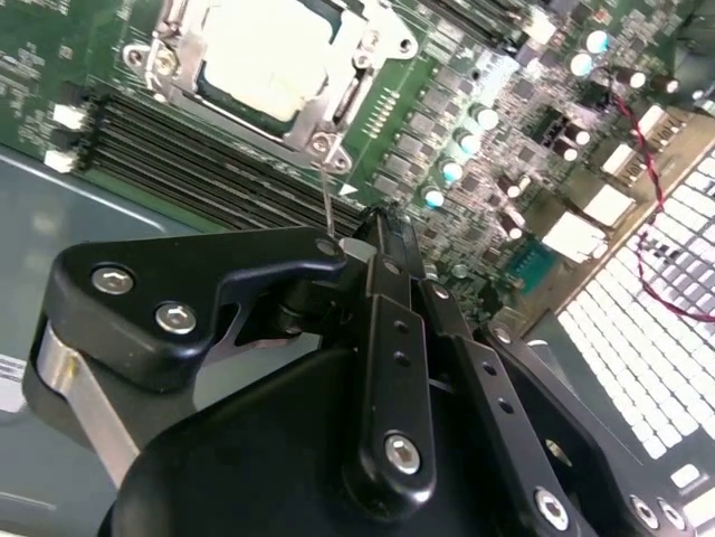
Is the surface at x=650, y=180 further back in the scene than the surface at x=451, y=347? Answer in JSON.
=> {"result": true}
Is the surface at x=391, y=72 further back in the scene than the surface at x=572, y=445? Answer in JSON.
=> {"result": true}
Is the surface at x=126, y=318 further back in the scene than the surface at x=160, y=210? Answer in JSON.
=> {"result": false}
For this image, determine the depth of the surface at x=416, y=393. (Unit: mm) Answer in JSON.
=> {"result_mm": 78}
What distance is there between the surface at x=572, y=445 and the surface at x=391, y=72? (Unit: mm) Answer in JSON.
=> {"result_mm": 153}
